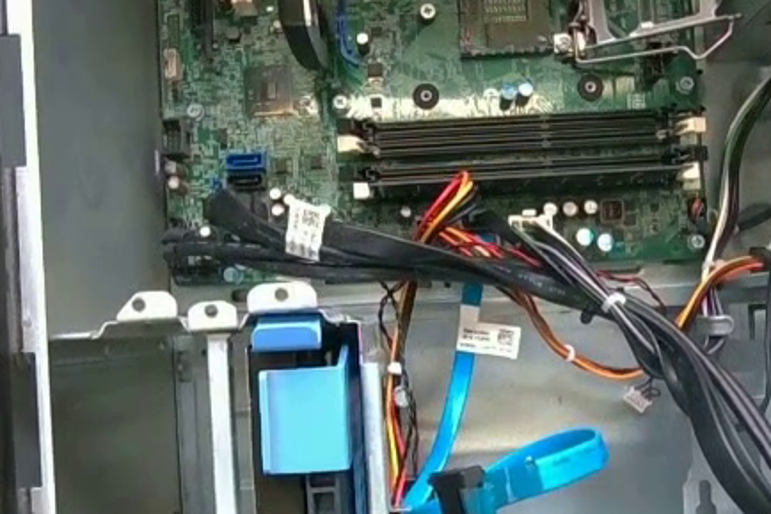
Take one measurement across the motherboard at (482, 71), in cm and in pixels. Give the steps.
Real size: about 24.4 cm
Opposite edges: (162, 71), (697, 71)
Apparent size = 697 - 162 = 535 px
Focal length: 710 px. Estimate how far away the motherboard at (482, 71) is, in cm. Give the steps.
Depth = focal length * real size / apparent size = 710 * 24.4 / 535 = 32.4 cm
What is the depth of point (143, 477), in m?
0.28
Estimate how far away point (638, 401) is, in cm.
33.1
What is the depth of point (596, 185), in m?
0.31
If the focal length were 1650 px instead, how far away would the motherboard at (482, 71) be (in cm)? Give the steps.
Depth = focal length * real size / apparent size = 1650 * 24.4 / 535 = 75.3 cm
